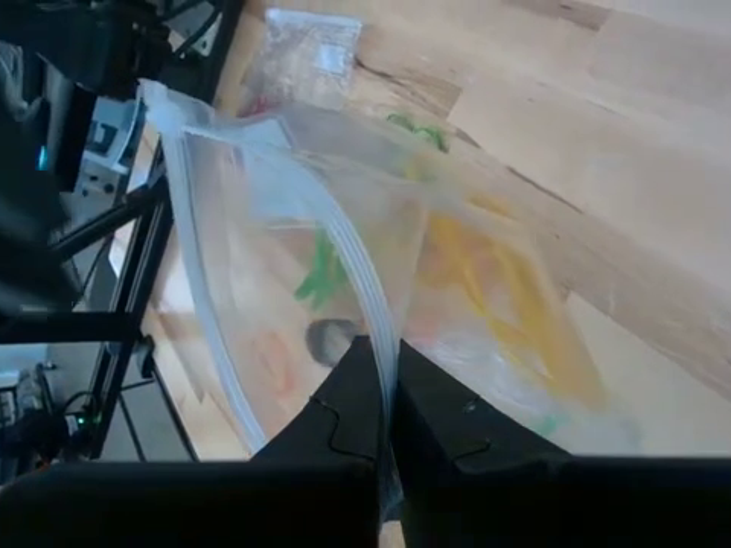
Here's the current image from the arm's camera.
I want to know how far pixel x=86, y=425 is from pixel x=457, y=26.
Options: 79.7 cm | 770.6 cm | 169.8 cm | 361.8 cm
79.7 cm
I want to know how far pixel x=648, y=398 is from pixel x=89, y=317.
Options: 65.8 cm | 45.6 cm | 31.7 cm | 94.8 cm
65.8 cm
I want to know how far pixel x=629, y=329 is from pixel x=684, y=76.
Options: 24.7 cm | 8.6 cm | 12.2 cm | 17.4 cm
12.2 cm
